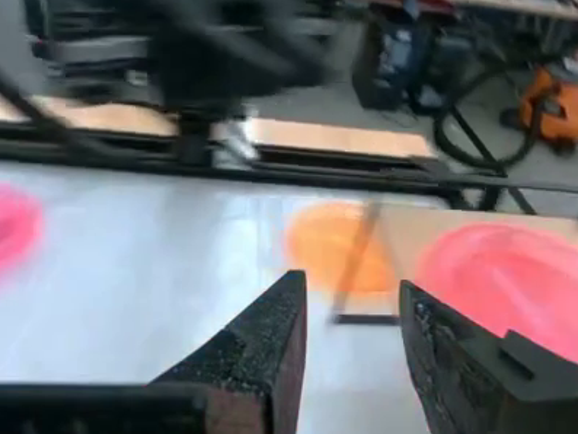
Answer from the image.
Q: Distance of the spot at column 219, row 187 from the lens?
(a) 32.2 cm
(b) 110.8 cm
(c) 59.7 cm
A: c
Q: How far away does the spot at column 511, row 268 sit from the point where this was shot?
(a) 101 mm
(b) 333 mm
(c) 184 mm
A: b
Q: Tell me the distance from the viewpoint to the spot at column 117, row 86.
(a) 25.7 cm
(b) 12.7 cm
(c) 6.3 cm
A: a
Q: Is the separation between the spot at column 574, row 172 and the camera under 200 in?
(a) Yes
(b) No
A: a
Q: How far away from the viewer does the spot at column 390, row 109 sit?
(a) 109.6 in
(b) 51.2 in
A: a
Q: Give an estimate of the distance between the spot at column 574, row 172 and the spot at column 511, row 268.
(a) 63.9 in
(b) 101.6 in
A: b
